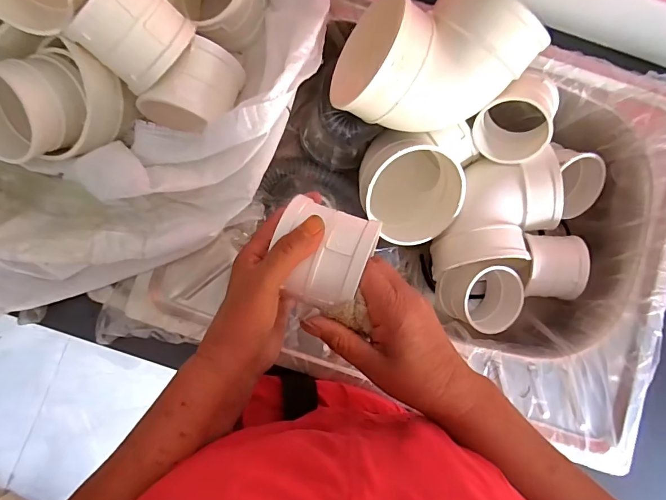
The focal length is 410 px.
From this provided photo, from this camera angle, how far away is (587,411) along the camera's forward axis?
1.419 ft

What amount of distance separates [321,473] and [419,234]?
38.3 centimetres

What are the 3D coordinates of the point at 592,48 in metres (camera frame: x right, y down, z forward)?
(0.306, -0.237, 0.491)

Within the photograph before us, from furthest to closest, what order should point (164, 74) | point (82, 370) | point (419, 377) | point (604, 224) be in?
point (82, 370)
point (604, 224)
point (164, 74)
point (419, 377)

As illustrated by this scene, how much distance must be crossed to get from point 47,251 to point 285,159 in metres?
0.287

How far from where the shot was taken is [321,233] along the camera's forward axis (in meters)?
0.281

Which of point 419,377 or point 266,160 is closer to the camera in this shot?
point 419,377

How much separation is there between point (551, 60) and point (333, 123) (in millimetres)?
252

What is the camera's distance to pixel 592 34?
481 millimetres

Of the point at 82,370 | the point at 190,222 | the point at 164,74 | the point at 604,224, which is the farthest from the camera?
the point at 82,370

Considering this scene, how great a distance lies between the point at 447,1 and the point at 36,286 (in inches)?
18.97

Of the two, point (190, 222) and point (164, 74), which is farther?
point (190, 222)

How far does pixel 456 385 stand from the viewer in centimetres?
27.9

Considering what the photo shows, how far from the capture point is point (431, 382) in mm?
271

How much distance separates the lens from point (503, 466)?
0.868ft

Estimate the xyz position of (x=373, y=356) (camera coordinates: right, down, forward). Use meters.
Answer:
(0.028, 0.073, 0.279)

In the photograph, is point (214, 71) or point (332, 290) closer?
point (332, 290)

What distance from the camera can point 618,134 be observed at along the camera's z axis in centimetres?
47.6

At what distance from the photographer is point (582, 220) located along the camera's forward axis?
53.8cm

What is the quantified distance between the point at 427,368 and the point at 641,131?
402mm

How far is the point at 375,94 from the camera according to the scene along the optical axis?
1.230 ft

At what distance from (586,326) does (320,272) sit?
1.161 feet

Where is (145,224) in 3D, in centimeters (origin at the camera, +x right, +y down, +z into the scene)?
(-17.8, -2.4, 39.3)
